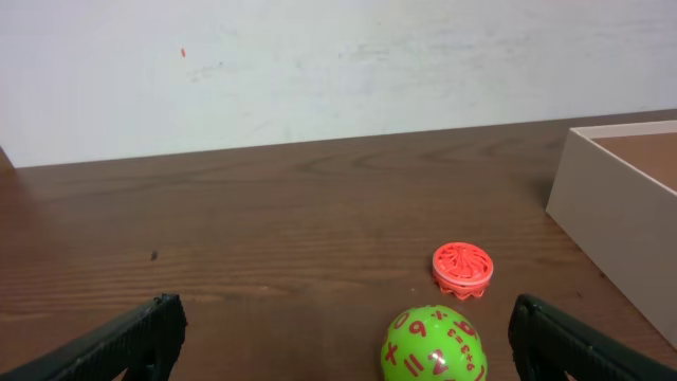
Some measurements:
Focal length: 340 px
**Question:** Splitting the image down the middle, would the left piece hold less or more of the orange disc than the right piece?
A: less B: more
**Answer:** A: less

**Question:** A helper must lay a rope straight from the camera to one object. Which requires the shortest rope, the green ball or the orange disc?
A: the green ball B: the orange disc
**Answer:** A: the green ball

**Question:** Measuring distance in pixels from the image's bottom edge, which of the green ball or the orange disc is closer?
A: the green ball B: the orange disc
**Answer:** A: the green ball

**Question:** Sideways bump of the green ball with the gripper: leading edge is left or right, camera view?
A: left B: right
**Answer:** B: right

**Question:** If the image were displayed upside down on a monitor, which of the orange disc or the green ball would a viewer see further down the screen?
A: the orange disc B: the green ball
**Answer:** A: the orange disc

